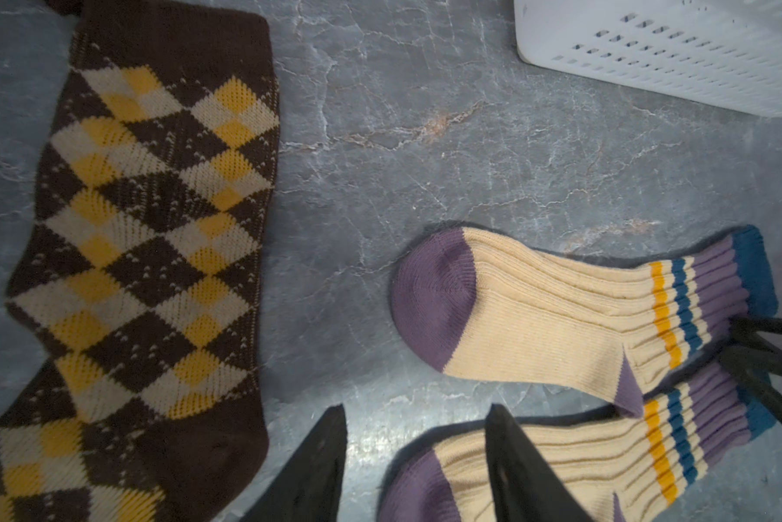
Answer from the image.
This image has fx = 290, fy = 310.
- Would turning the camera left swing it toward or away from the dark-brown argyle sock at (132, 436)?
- Toward
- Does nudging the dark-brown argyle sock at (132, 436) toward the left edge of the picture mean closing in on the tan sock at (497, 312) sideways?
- No
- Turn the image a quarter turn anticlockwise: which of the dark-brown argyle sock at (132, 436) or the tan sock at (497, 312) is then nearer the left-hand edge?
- The tan sock
